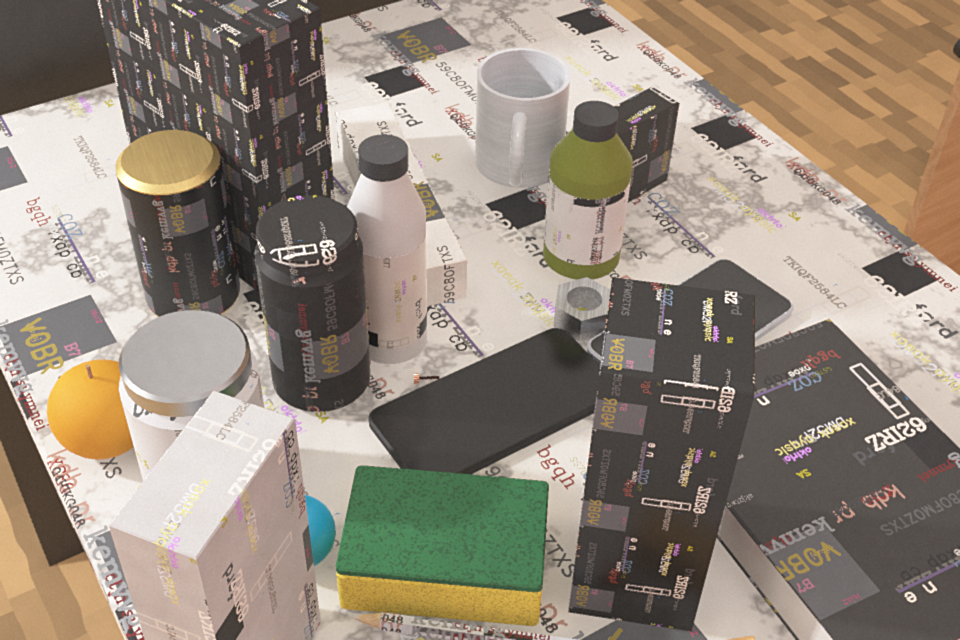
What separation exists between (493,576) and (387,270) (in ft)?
0.690

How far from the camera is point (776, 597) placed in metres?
0.691

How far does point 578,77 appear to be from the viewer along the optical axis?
108.0 centimetres

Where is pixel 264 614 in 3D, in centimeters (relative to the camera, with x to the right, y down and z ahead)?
(-10.5, 14.3, 59.8)

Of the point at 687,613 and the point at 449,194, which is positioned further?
the point at 449,194

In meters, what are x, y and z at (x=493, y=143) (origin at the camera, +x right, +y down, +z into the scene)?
(0.010, -0.136, 0.946)

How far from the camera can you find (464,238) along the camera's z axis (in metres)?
0.922

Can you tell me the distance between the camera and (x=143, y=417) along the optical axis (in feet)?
2.152

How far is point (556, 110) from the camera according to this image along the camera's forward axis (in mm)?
928

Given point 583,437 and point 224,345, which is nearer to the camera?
point 224,345

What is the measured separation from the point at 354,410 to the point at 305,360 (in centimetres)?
6.0

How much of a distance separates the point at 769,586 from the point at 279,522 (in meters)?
0.288

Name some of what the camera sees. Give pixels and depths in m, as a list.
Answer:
- nut (581, 298): 0.865 m
- sponge (444, 545): 0.675 m

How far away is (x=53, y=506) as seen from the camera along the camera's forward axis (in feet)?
4.586

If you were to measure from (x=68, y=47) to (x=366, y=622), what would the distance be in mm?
627

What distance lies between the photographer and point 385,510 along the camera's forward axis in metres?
0.691

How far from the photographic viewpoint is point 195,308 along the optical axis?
836 millimetres

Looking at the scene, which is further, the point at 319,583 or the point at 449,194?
the point at 449,194
